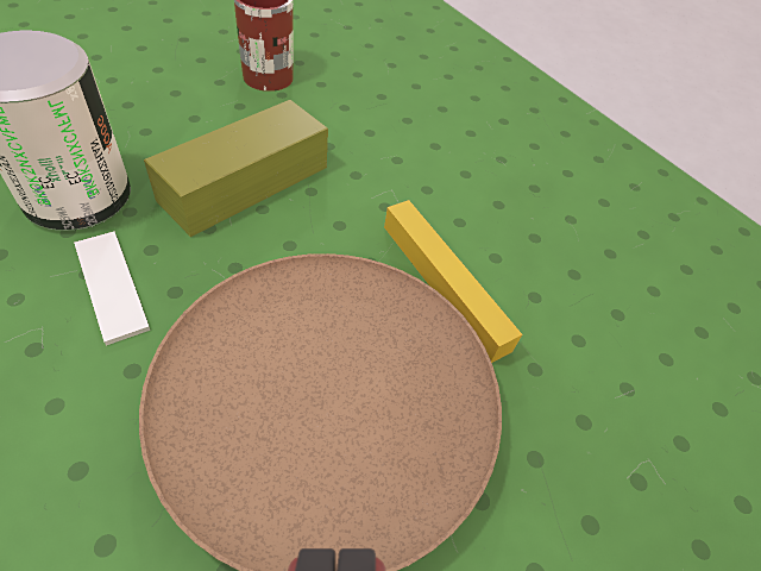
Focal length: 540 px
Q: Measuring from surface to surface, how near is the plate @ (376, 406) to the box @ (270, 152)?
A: About 6.2 centimeters.
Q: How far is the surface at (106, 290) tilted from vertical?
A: About 90 degrees.
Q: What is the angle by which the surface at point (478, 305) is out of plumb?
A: About 90 degrees.
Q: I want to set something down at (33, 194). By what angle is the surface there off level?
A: About 90 degrees.
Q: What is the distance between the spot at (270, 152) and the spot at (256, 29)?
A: About 14.5 centimeters.
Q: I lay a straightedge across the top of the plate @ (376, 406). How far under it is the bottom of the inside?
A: About 1.5 centimeters.
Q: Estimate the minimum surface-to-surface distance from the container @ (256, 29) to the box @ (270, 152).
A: About 7.5 centimeters.
